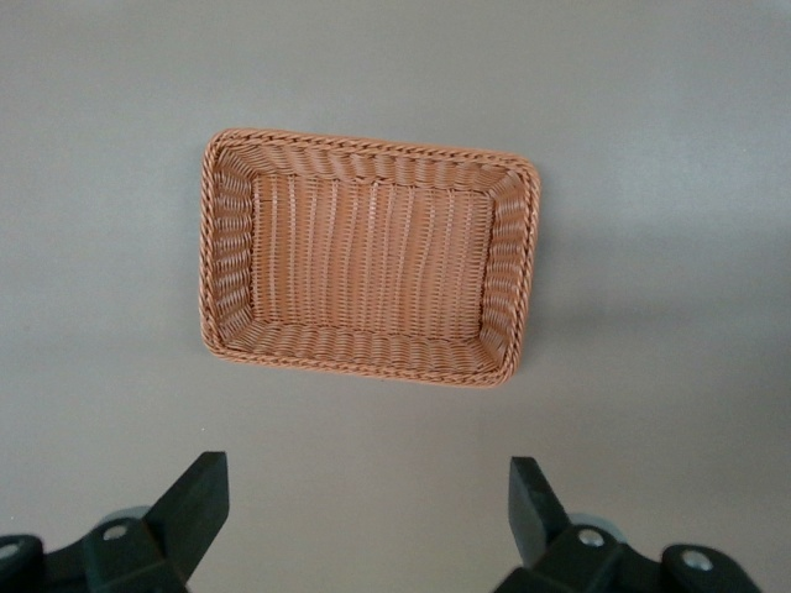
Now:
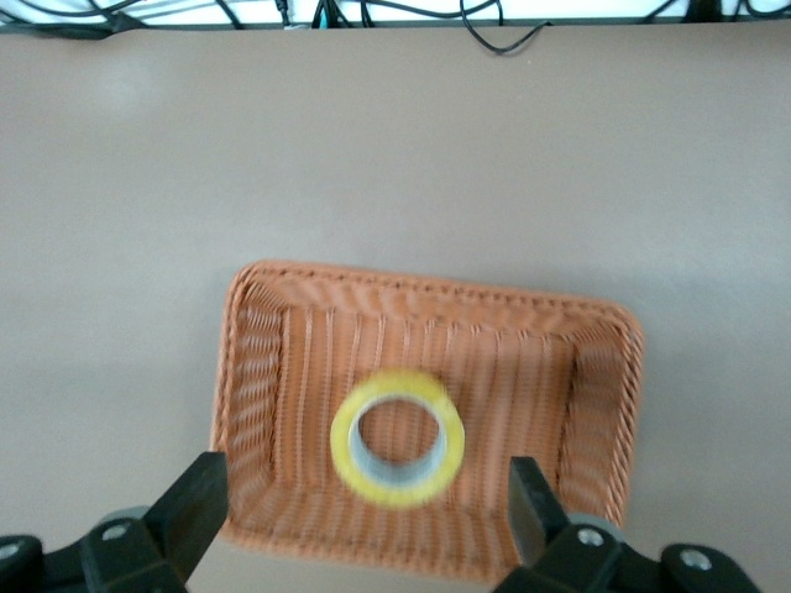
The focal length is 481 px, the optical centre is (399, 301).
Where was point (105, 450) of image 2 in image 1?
[116, 300]
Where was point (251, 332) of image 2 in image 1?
[226, 193]
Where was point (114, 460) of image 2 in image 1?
[124, 308]
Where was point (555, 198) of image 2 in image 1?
[478, 73]
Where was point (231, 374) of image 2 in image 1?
[211, 226]
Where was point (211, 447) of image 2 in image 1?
[200, 283]
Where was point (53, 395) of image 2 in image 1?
[69, 257]
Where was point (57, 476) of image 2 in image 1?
[80, 322]
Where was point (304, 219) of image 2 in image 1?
[265, 98]
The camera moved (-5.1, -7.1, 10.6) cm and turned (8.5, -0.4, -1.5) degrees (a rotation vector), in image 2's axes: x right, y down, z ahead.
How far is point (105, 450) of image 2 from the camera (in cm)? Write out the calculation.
Match in image 1: (116, 300)
Lens distortion: small
Without the rotation = (116, 300) rotated by (-8.5, 0.4, 1.5) degrees = (117, 364)
Disparity in y = 364 - 450 = -86 px
Pixels from centre = 364 - 301 = 63 px
Depth = (focal length * move down - pixels from centre * move ahead) / disparity = (481 * (-7.1) - 63 * 10.6) / (-86) = (-3415.1 - 667.8) / (-86) = -4082.9 / (-86) = 47.5 cm
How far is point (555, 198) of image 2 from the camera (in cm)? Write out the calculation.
Match in image 1: (478, 73)
Lens distortion: small
Without the rotation = (478, 73) rotated by (-8.5, 0.4, 1.5) degrees = (482, 157)
Disparity in x = 482 - 555 = -73 px
Pixels from centre = 482 - 399 = 83 px
Depth = (focal length * move right - pixels from centre * move ahead) / disparity = (481 * (-5.1) - 83 * 10.6) / (-73) = (-2453.1 - 879.8) / (-73) = -3332.9 / (-73) = 45.7 cm
